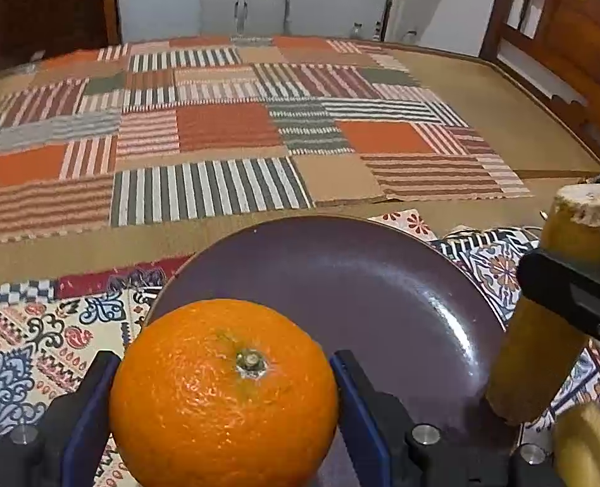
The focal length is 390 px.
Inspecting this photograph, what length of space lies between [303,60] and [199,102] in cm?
38.1

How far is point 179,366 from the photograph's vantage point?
3.26 inches

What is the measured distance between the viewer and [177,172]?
0.580 m

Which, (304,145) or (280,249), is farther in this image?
(304,145)

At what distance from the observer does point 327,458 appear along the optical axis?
0.513ft

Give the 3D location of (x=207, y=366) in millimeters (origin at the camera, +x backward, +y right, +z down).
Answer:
(-84, -21, 28)

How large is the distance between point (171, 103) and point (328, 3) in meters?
1.514

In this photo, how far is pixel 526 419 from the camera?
0.151 meters

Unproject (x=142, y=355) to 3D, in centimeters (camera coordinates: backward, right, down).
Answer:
(-8.7, -3.8, 2.7)

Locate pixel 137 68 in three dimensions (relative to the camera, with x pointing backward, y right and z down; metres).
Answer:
(-0.850, -0.393, -0.450)

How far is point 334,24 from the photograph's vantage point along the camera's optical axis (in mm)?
1896

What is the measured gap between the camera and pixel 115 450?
0.487ft

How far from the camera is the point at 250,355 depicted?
89mm

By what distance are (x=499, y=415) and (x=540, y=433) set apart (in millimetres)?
60

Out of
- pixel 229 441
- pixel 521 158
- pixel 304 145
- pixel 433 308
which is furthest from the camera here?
pixel 521 158

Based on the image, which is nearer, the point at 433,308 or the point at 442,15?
the point at 433,308

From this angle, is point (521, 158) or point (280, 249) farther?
point (521, 158)

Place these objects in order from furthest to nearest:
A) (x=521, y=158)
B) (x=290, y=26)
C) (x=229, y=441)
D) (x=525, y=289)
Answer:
(x=290, y=26), (x=521, y=158), (x=525, y=289), (x=229, y=441)

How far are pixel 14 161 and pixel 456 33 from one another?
183.7cm

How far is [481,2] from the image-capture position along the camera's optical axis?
1.336 m

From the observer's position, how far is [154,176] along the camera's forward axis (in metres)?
0.568

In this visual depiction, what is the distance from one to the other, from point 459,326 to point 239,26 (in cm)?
160.2

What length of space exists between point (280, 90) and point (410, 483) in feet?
2.795
